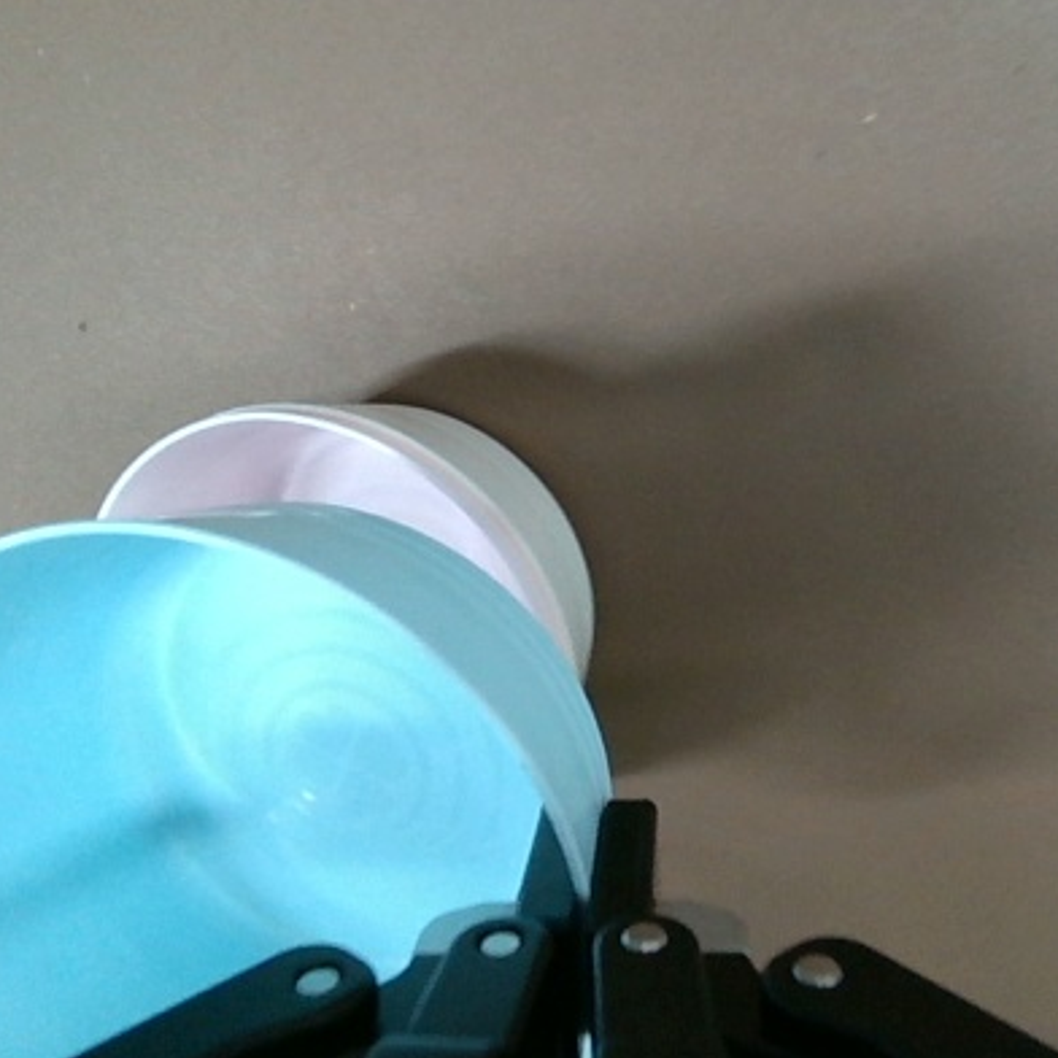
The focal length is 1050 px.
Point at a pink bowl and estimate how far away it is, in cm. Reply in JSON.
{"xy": [325, 476], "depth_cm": 23.6}
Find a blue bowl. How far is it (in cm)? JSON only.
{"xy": [179, 800], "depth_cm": 19.4}
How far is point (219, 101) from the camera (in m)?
0.243
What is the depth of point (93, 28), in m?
0.246
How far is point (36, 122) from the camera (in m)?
0.257
